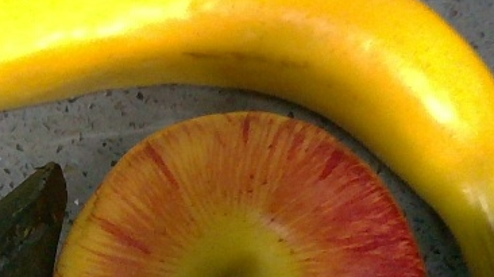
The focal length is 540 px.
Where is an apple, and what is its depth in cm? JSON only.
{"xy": [242, 246], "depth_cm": 8.4}
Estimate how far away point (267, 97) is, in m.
0.161
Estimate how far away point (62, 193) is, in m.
0.098
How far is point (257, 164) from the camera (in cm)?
8.8
